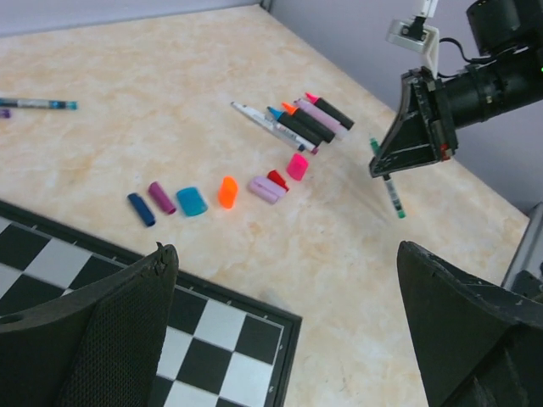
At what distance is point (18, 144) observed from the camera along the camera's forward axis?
412 millimetres

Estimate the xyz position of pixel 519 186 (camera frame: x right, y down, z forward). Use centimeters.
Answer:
(47.6, -3.3, 67.3)

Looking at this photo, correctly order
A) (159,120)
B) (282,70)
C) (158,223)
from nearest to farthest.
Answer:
(158,223), (159,120), (282,70)

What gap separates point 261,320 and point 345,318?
11.5 cm

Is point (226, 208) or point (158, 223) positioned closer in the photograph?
point (158, 223)

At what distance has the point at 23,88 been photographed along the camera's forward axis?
0.46m

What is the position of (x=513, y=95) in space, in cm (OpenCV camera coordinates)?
(25.4, -11.3, 36.8)

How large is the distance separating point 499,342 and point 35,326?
9.3 cm

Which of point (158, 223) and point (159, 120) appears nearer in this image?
point (158, 223)

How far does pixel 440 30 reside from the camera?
0.65 meters

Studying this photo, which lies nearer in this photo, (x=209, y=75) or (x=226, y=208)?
(x=226, y=208)

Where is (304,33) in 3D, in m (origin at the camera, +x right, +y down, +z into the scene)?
(0.076, -0.390, 0.836)

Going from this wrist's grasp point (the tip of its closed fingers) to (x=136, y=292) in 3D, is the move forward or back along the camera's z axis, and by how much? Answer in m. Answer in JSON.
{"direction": "back", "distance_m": 0.042}

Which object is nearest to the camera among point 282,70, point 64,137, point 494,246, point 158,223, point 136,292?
point 136,292

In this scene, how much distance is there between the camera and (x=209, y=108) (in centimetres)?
54.5

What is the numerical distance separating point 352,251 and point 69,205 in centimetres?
32.2

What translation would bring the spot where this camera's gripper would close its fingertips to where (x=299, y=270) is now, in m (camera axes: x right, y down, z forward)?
(0.024, 0.057, 0.267)

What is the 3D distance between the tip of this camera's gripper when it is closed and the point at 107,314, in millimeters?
76

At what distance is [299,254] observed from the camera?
0.43 m

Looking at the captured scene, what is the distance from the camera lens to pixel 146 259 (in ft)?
0.41

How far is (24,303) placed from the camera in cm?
28.2

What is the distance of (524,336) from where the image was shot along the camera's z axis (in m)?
0.07

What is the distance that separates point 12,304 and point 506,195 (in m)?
0.78

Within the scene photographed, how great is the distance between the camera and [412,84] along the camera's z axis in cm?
38.5

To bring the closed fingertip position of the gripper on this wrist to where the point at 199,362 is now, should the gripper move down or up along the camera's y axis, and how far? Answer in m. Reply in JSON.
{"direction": "down", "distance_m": 0.107}

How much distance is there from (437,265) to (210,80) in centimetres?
54.2

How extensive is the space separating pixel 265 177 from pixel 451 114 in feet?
0.78
